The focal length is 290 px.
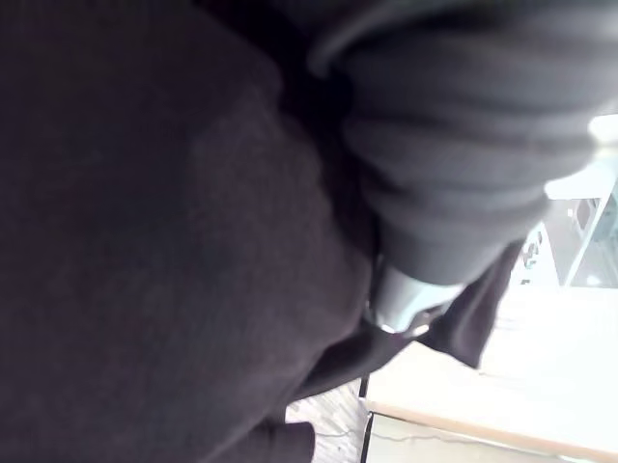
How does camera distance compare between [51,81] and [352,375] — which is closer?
[51,81]

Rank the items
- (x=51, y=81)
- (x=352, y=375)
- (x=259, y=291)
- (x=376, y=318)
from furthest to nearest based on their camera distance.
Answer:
(x=352, y=375)
(x=376, y=318)
(x=259, y=291)
(x=51, y=81)

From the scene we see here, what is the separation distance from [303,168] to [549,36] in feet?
0.145

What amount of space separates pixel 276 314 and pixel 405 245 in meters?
0.033

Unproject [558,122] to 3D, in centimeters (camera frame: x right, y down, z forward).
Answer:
(3.8, -1.9, 4.6)

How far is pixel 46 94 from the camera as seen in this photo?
0.140ft

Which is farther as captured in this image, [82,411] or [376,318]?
[376,318]

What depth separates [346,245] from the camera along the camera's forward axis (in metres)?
0.074

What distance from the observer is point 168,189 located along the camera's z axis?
0.168ft

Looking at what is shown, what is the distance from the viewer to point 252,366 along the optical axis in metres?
0.067

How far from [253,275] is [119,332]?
2.5 cm

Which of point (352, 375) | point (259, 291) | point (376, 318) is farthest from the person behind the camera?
point (352, 375)

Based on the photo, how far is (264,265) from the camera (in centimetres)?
6.3

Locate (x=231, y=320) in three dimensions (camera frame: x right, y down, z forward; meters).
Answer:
(-0.018, 0.016, 0.061)

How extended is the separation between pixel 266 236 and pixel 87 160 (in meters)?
0.032

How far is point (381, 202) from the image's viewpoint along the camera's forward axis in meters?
0.062

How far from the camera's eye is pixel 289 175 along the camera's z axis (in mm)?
63

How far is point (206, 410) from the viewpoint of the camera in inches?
2.45

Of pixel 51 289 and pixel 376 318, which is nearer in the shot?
pixel 51 289

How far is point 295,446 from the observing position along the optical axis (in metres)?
0.102

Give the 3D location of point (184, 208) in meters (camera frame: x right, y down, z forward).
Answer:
(-0.024, -0.006, 0.053)

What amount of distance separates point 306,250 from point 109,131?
4.2cm

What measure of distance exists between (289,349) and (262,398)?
0.014 metres
